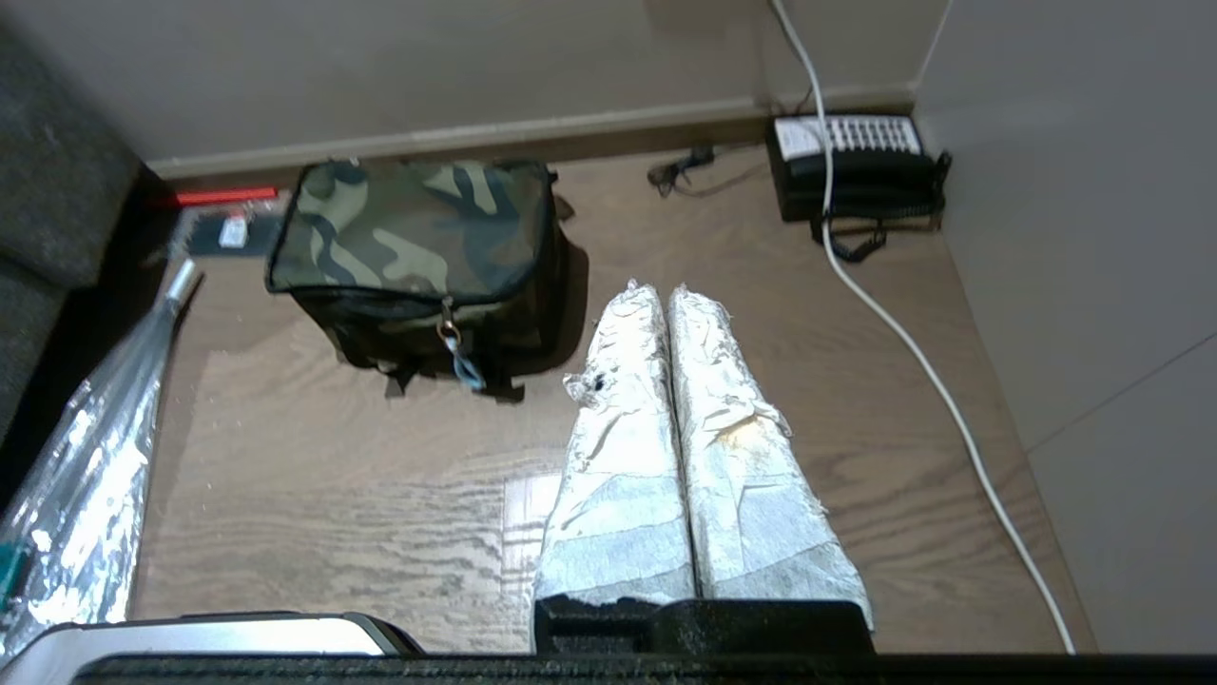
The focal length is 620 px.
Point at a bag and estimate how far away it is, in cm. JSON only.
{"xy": [420, 250], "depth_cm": 68.6}
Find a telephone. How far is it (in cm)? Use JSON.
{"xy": [889, 177], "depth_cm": 81.1}
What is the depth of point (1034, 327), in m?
0.657
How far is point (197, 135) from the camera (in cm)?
89.4
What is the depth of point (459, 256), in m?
0.681
